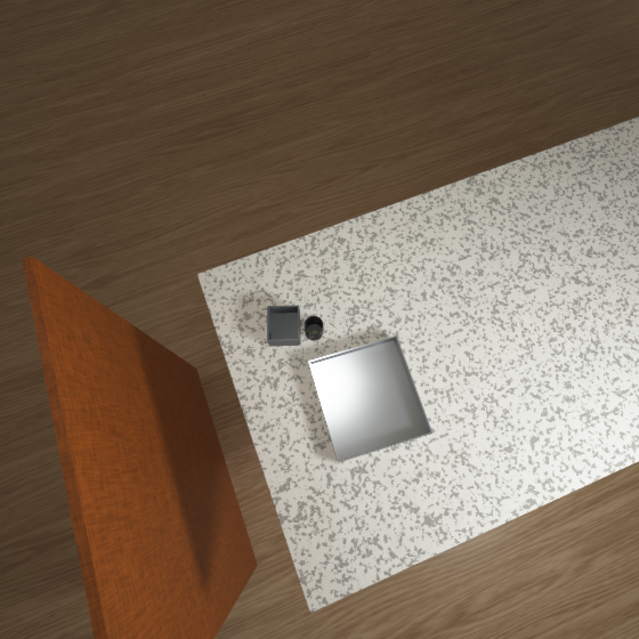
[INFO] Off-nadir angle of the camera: 18°
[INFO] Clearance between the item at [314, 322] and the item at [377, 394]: 2.1 in
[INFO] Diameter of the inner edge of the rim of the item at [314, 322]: 1.8 in
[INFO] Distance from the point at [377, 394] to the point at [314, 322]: 9.7 in
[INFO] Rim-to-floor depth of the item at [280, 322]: 1.8 in
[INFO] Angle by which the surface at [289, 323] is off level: 0°
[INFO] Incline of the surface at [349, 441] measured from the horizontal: 0°
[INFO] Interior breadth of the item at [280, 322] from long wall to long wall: 2.9 in
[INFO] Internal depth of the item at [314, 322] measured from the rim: 2.5 in
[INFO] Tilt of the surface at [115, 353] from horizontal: 90°
